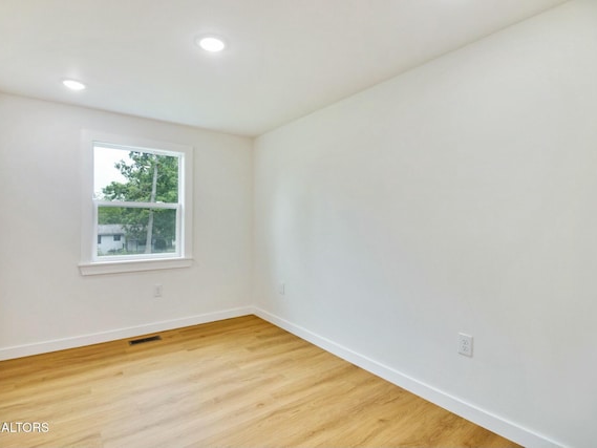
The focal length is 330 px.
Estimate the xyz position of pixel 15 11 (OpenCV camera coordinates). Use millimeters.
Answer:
(-1461, -1098, 1644)

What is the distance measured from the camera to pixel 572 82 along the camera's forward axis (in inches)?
64.1

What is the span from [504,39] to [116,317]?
3.79m

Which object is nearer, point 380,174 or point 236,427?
point 236,427

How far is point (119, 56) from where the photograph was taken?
2.09 metres

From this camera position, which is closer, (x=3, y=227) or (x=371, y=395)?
(x=371, y=395)

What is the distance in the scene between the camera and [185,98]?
110 inches

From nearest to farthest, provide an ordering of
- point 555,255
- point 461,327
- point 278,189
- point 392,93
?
point 555,255 → point 461,327 → point 392,93 → point 278,189

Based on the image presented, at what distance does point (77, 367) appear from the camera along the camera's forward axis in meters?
2.58

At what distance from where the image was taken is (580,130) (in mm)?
1598

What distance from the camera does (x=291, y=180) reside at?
3476mm

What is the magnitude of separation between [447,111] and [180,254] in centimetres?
295

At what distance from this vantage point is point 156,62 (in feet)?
7.12

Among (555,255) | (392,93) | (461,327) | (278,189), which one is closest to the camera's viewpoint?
(555,255)

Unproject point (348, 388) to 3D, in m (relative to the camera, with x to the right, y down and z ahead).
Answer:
(0.36, 1.17, 2.33)

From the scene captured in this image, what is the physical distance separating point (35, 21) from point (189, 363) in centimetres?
251

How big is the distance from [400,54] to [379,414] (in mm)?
2271

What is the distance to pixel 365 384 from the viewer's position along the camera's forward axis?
239cm

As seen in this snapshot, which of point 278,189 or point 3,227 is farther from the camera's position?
point 278,189

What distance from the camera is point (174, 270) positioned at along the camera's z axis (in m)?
3.57

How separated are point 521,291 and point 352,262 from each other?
1224 millimetres

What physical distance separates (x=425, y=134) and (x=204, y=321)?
9.87ft

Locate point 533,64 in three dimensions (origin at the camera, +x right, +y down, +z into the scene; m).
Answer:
(1.23, -0.84, 1.75)
